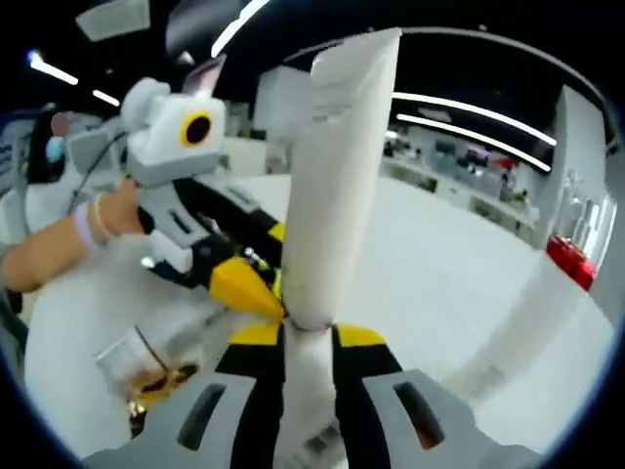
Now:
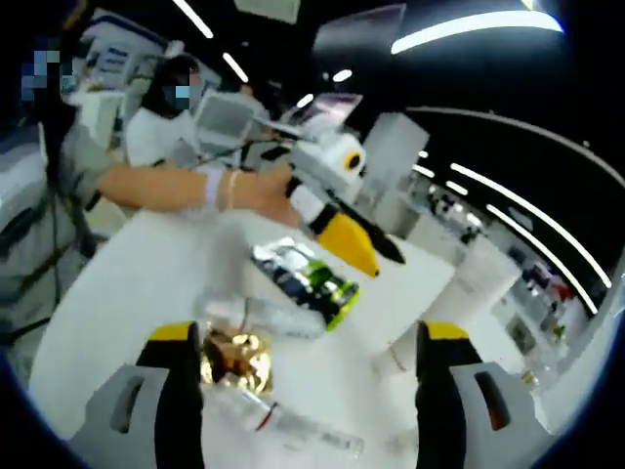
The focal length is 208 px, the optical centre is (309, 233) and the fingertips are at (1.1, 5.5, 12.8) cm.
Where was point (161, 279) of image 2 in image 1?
[77, 348]
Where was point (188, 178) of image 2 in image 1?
[61, 230]
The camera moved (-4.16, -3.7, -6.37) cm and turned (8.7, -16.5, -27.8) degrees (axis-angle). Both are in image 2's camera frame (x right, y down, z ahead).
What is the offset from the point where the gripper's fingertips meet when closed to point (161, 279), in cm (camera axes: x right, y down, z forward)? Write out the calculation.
In image 1: (77, 348)
Lens distortion: too large to triangulate
Depth ≈ 18.0 cm
Right of the camera ≈ -16.0 cm
Down from the camera ≈ 5.0 cm
From the fingertips = (right, down, depth) − fingertips = (-16.0, 5.0, 18.0) − (1.1, 5.5, 12.8) = (-17.1, -0.5, 5.2) cm
Between the fingers? no
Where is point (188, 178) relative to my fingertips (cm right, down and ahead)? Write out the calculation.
In image 1: (61, 230)
Lens distortion: too large to triangulate
Depth ≈ 25.2 cm
Right of the camera ≈ -17.0 cm
Down from the camera ≈ -7.8 cm
From the fingertips = (right, down, depth) − fingertips = (-17.0, -7.8, 25.2) − (1.1, 5.5, 12.8) = (-18.1, -13.3, 12.4) cm
Between the fingers? no
